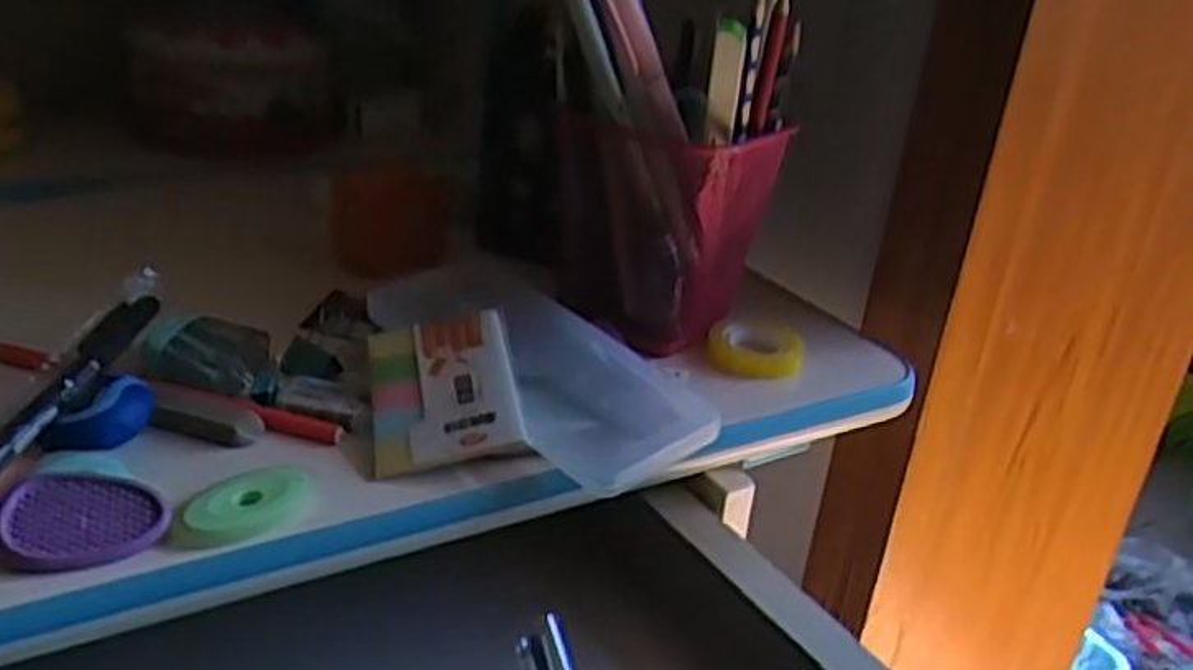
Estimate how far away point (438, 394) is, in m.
0.415
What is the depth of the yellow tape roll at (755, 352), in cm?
52.0
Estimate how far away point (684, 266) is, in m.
0.474
